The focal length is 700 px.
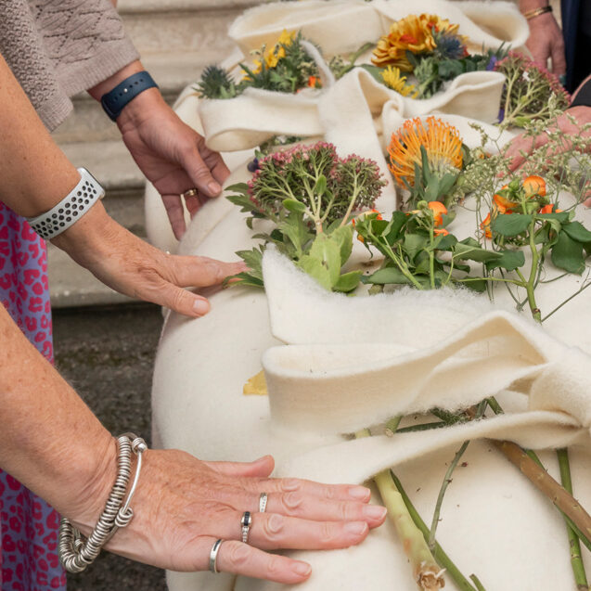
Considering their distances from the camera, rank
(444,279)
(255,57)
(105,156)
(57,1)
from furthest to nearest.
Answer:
1. (105,156)
2. (255,57)
3. (57,1)
4. (444,279)

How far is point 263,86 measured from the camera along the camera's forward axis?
3.62ft

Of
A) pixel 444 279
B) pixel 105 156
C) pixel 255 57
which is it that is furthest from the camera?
pixel 105 156

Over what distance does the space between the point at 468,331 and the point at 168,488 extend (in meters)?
0.27

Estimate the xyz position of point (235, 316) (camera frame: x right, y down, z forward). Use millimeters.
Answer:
(-65, 23, 761)

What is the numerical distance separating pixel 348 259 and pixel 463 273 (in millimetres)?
127

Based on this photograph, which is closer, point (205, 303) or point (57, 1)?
point (205, 303)

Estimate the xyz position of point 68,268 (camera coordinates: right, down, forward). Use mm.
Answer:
(-712, -84, 2207)

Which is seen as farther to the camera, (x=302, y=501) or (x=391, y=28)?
(x=391, y=28)

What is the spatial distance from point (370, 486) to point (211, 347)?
0.84 ft

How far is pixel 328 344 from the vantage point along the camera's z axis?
0.55 metres

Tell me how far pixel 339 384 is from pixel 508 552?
0.16m

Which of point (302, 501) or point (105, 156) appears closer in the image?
point (302, 501)

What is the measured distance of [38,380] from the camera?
1.79 feet

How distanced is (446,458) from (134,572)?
1.09 metres

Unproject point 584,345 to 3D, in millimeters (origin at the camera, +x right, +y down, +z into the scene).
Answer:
(240, 42, 586)

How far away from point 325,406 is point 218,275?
0.34m

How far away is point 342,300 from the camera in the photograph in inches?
24.4

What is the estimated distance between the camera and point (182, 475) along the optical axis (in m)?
0.57

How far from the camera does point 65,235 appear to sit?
85cm

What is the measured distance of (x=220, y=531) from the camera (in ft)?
1.78

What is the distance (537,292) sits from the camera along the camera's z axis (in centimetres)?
65

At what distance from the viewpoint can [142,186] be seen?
2217 mm
